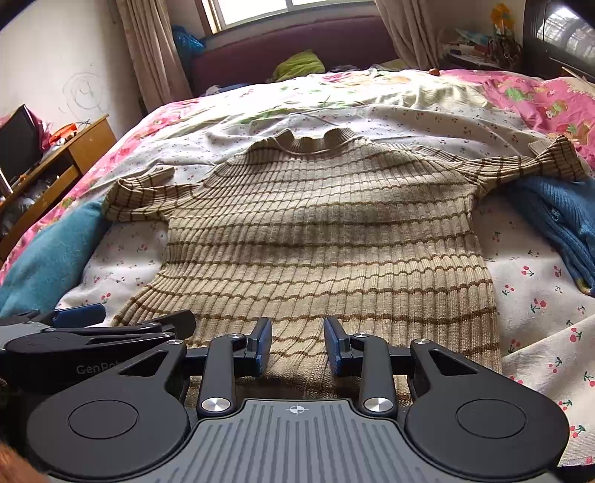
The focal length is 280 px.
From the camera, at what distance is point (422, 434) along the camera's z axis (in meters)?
0.04

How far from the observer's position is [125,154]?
85.7 cm

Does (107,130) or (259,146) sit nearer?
(259,146)

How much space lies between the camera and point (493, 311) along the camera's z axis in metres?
0.17

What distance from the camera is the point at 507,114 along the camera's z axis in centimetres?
45.3

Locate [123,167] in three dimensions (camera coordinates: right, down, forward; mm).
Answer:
(-472, -243, 612)

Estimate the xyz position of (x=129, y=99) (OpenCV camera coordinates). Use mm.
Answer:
(-1500, -1411, 1832)

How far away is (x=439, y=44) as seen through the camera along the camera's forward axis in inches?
49.63

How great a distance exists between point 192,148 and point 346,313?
56.8cm

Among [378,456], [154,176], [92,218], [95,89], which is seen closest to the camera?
[378,456]

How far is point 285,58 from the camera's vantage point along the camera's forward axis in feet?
5.68

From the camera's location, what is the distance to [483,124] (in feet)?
1.27

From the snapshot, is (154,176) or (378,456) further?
(154,176)

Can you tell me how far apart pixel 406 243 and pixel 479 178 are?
13.2 centimetres

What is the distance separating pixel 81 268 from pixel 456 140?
26.26 inches

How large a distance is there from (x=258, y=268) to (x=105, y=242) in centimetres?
31.4

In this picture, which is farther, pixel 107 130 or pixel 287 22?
pixel 287 22

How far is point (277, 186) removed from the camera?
388mm

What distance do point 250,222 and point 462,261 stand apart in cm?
23.7

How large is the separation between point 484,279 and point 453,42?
1.99m

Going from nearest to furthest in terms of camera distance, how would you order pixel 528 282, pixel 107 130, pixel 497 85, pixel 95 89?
pixel 528 282 < pixel 497 85 < pixel 107 130 < pixel 95 89

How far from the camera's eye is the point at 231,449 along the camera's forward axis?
0.04 metres

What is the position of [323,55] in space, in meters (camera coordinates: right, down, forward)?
(0.190, -1.513, 1.671)
